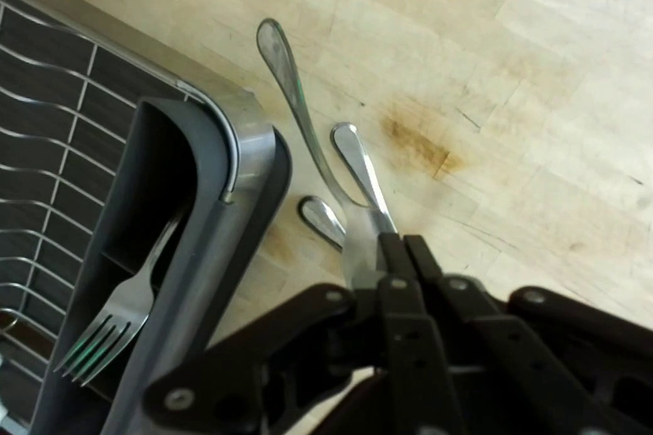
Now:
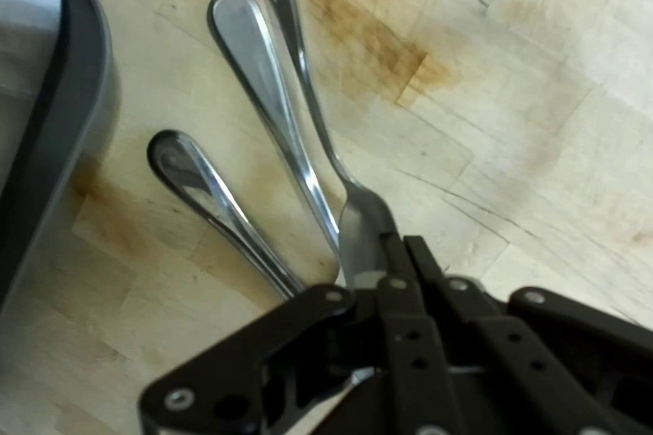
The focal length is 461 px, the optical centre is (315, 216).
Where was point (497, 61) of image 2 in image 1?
[487, 156]
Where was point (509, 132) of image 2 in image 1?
[496, 192]
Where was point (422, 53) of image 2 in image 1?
[447, 152]
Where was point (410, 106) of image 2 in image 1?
[442, 179]
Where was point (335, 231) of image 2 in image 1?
hidden
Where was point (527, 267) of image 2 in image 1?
[512, 266]
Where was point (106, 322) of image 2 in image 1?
[271, 302]
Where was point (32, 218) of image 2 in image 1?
[252, 247]
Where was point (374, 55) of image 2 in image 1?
[421, 153]
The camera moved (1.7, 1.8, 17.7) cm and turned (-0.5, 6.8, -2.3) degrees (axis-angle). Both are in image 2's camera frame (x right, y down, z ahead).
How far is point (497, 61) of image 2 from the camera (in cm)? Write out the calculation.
Match in image 1: (487, 156)
Lens distortion: small
With the camera's turn undone = (487, 156) rotated by (0.5, -6.8, 2.3) degrees = (429, 160)
Parallax in y = 160 − 61 = 99 px
Pixels from centre = 160 − 216 = -56 px
Depth = (focal length × move down − pixels from centre × move ahead) ÷ parallax = (461 × 1.8 − (-56) × 17.7) ÷ 99 = (829.8 − (-991.2)) ÷ 99 = 1821 ÷ 99 = 18.4 cm
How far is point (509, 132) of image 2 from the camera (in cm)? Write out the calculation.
Match in image 1: (496, 192)
Lens distortion: small
With the camera's turn undone = (496, 192) rotated by (0.5, -6.8, 2.3) degrees = (436, 195)
Parallax in x = 436 − 509 = -73 px
Pixels from centre = 436 − 315 = 121 px
Depth = (focal length × move right − pixels from centre × move ahead) ÷ parallax = (461 × 1.7 − 121 × 17.7) ÷ (-73) = (783.7 − 2141.7) ÷ (-73) = -1358 ÷ (-73) = 18.6 cm
